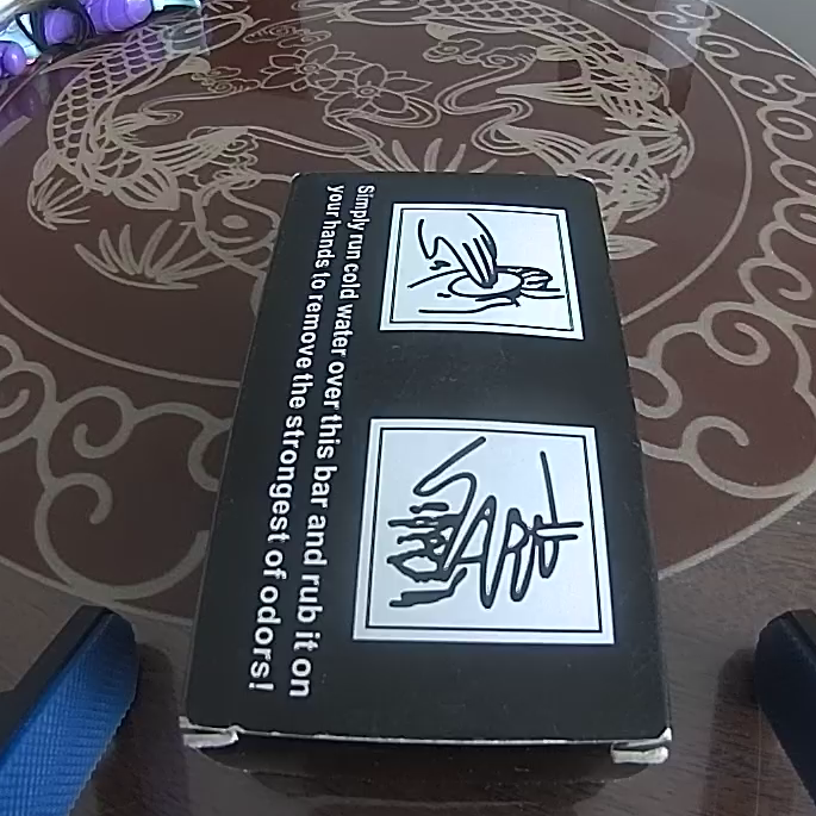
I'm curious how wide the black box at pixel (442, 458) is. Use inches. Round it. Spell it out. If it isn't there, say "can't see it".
Two inches

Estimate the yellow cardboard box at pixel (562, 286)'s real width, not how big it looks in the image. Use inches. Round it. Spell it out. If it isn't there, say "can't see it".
can't see it

